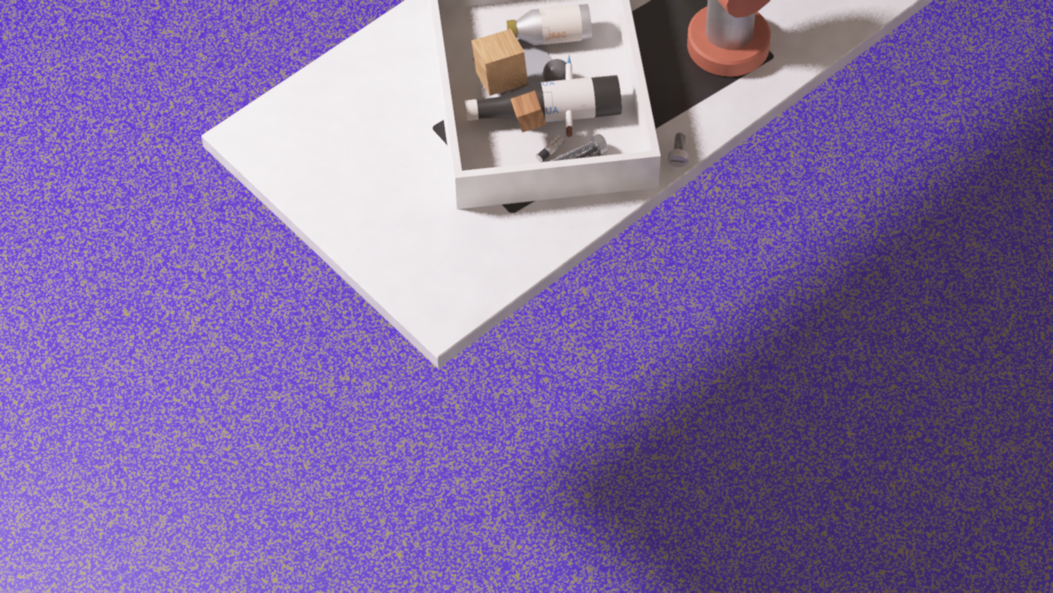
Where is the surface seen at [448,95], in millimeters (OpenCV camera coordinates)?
(-115, -296, 3644)

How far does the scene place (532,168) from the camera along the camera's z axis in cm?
356.4

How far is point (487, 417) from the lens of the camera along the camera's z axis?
4.411 m

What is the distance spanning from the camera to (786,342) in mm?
4498

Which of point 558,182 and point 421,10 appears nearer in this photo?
point 558,182

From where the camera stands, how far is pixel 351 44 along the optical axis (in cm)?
380.2

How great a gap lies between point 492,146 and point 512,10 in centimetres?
27.0

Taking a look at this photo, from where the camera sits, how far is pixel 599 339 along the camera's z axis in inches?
177.40

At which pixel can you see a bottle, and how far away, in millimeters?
[553, 25], 3749 millimeters

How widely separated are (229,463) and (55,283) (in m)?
0.527

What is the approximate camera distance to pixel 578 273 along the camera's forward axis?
4591 millimetres

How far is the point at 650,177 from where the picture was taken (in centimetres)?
361.4

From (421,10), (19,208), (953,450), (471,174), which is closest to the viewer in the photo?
(471,174)

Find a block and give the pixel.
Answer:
(528, 111)

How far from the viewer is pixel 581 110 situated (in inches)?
144.47

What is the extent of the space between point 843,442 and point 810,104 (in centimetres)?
77.6

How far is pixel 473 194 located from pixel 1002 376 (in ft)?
4.276

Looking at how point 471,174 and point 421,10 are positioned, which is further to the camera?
point 421,10

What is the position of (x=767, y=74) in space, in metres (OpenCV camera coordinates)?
(0.368, -0.339, 3.760)
